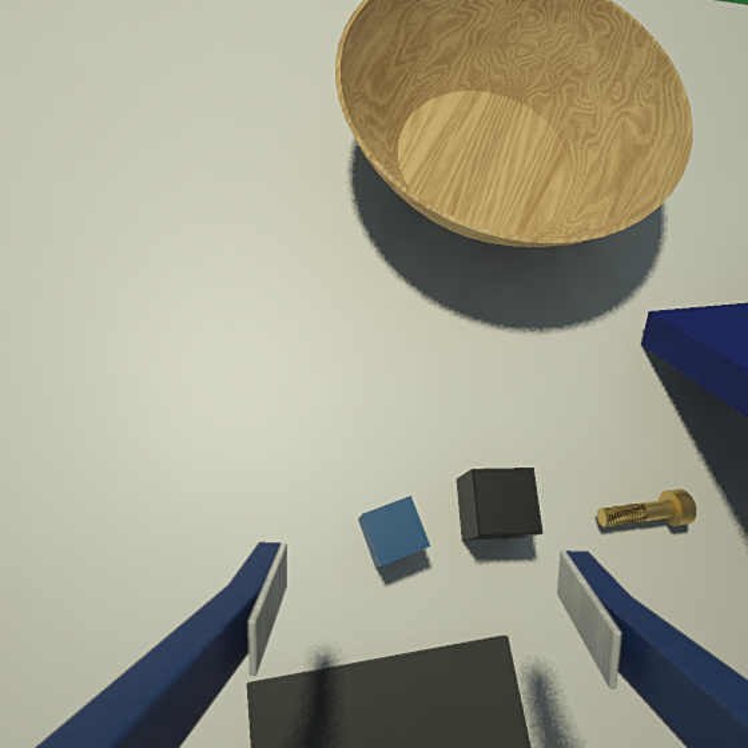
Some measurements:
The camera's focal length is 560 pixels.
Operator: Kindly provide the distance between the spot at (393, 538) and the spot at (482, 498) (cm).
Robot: 3.8cm
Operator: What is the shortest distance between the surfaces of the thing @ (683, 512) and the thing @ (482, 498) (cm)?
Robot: 3.4cm
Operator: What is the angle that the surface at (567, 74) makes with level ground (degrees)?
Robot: 53 deg
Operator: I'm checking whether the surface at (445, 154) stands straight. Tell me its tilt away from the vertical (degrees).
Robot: 90 deg
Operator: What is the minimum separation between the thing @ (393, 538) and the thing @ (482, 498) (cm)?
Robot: 1.8cm
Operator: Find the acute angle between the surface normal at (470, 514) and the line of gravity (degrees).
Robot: 89 deg
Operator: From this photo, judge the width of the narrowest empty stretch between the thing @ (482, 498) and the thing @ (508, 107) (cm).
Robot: 9.1cm
